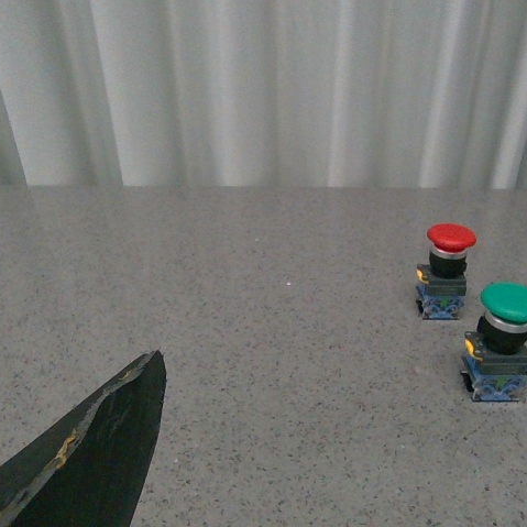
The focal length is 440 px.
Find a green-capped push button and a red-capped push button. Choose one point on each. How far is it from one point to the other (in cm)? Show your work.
Green-capped push button: at (513, 302), depth ≈ 26.1 cm
Red-capped push button: at (449, 238), depth ≈ 33.7 cm
Difference across the image ≈ 4.5 cm
Depth difference = 33.7 - 26.1 = 7.6 cm
Straight-line distance = sqrt(difference across the image^2 + depth difference^2) = sqrt(4.5^2 + 7.6^2) = 8.8 cm
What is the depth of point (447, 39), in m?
0.572
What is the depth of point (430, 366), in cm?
32.1
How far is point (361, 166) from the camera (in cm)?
66.5
